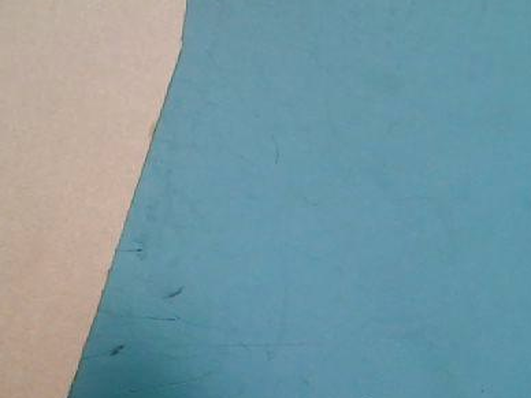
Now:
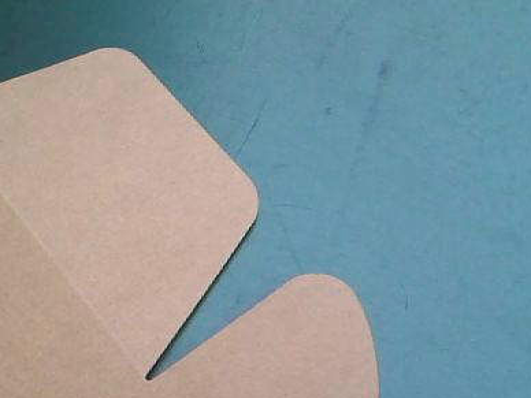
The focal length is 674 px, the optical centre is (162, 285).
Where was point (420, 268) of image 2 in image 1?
[292, 116]
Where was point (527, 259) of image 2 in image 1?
[402, 102]
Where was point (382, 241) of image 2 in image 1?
[252, 86]
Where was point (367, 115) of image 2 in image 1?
out of view
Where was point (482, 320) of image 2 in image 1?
[353, 171]
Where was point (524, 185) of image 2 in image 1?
[403, 18]
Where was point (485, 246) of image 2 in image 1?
[359, 89]
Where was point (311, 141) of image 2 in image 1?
out of view
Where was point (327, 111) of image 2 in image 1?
out of view
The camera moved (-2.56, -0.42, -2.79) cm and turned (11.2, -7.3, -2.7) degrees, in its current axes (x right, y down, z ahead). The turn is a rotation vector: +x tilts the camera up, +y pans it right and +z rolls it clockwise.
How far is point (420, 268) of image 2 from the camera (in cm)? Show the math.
Match in image 1: (292, 116)
Lens distortion: small
Corrected for the turn = (292, 116) rotated by (-11.2, 7.3, 2.7) degrees = (384, 256)
Parallax in x = 384 - 420 = -36 px
Pixels from centre = 384 - 162 = 222 px
Depth = (focal length * move right - pixels from centre * move ahead) / parallax = (674 * (-2.56) - 222 * (-2.79)) / (-36) = (-1725.44 - (-619.38)) / (-36) = -1106.06 / (-36) = 30.7 cm
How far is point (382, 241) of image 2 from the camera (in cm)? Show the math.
Match in image 1: (252, 86)
Lens distortion: small
Corrected for the turn = (252, 86) rotated by (-11.2, 7.3, 2.7) degrees = (343, 226)
Parallax in x = 343 - 382 = -39 px
Pixels from centre = 343 - 162 = 181 px
Depth = (focal length * move right - pixels from centre * move ahead) / parallax = (674 * (-2.56) - 181 * (-2.79)) / (-39) = (-1725.44 - (-504.99)) / (-39) = -1220.45 / (-39) = 31.3 cm
